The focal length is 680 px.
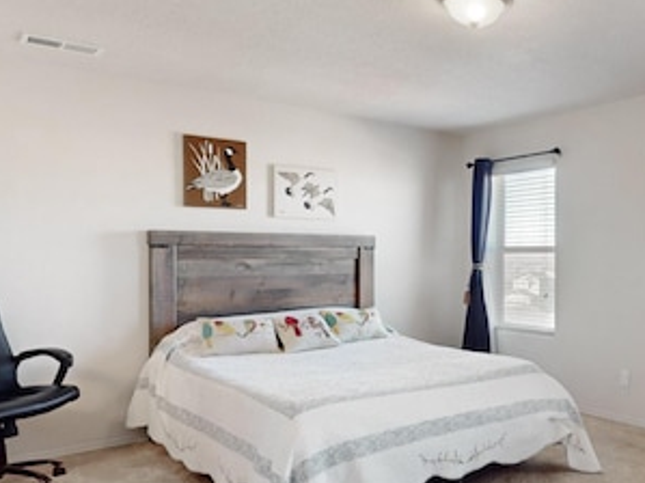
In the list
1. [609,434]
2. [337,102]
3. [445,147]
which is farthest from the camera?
[445,147]

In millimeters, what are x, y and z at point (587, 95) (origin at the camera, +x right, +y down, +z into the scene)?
(1864, -1028, 4549)

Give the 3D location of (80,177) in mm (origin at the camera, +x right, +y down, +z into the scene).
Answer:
(-1449, -390, 4533)

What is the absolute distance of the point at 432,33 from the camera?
3465mm

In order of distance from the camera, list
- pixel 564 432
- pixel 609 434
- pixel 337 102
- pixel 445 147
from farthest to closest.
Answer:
1. pixel 445 147
2. pixel 337 102
3. pixel 609 434
4. pixel 564 432

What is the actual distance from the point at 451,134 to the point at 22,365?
12.4 ft

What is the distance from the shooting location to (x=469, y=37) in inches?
138

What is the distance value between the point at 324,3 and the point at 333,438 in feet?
6.37

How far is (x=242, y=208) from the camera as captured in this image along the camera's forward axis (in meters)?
5.06

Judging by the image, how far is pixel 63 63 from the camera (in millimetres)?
4424

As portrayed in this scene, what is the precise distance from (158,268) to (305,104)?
5.27ft

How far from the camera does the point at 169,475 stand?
12.9ft

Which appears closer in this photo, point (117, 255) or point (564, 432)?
point (564, 432)

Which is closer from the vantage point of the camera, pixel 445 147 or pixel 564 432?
pixel 564 432

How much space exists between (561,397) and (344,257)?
2250mm

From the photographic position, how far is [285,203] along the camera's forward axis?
5.22 m

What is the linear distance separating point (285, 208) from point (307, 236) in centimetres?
26

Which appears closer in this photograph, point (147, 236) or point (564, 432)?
point (564, 432)

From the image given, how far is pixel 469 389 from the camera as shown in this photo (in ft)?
11.3

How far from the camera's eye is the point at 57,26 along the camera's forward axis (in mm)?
3723

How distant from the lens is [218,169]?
4945 mm

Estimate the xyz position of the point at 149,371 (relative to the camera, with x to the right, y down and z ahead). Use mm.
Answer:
(-1032, 809, 4440)

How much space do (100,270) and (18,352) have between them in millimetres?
647
